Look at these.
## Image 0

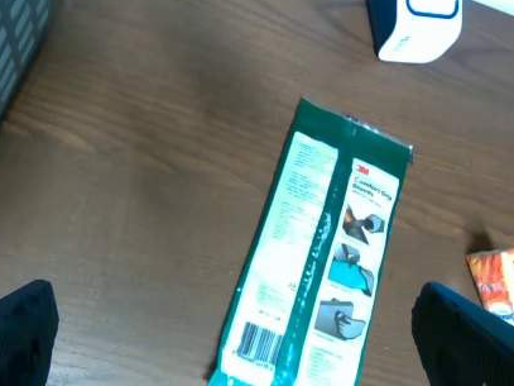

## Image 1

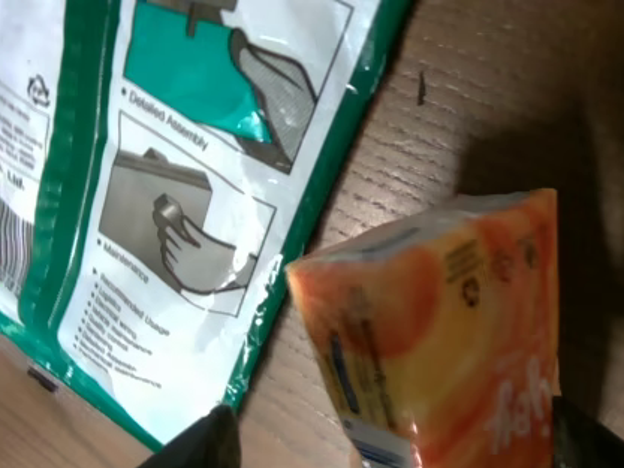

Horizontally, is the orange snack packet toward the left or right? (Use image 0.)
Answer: right
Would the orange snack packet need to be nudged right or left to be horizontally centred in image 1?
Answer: left
